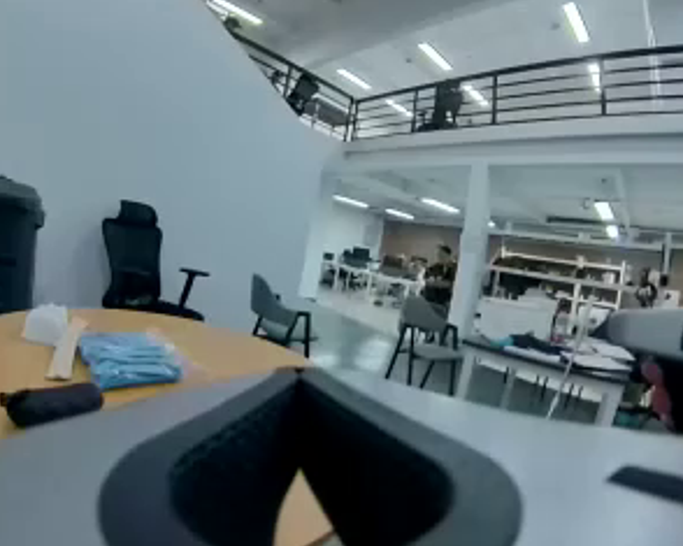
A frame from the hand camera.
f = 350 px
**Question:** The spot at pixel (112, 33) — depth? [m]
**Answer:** 1.761 metres, roughly.

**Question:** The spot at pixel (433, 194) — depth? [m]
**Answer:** 6.192 metres, roughly.

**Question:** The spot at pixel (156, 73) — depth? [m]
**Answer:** 2.074 metres, roughly.

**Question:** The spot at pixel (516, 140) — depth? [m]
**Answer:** 3.639 metres, roughly.

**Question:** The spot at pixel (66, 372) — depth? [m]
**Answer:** 0.588 metres, roughly.

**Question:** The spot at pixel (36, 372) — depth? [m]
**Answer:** 0.557 metres, roughly.

